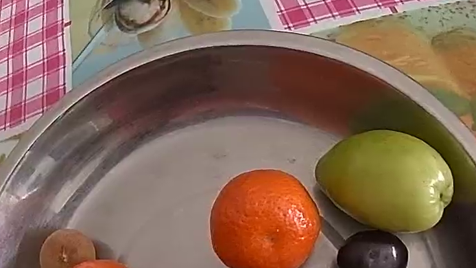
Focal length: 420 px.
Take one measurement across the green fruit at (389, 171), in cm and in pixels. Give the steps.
Actual size: about 3.6 cm
Edges: (360, 222), (410, 136)
Size in the image = sqrt((410 - 360)^2 + (222 - 136)^2) = 99 px
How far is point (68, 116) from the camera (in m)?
0.17
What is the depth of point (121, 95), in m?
0.18
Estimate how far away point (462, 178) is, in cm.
14.5
